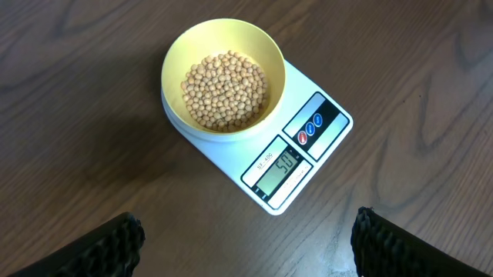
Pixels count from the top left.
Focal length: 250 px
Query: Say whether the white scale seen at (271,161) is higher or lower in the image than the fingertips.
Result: higher
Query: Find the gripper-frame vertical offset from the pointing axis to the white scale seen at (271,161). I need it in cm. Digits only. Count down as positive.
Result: 7.7
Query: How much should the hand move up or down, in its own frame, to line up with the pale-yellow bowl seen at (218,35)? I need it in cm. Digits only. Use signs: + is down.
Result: -5.4
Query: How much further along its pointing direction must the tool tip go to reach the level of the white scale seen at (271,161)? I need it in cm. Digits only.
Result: 17.4
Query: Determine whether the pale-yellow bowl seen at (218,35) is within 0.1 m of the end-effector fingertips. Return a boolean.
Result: false
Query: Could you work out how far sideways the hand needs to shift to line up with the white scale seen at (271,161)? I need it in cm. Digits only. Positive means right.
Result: 2.6
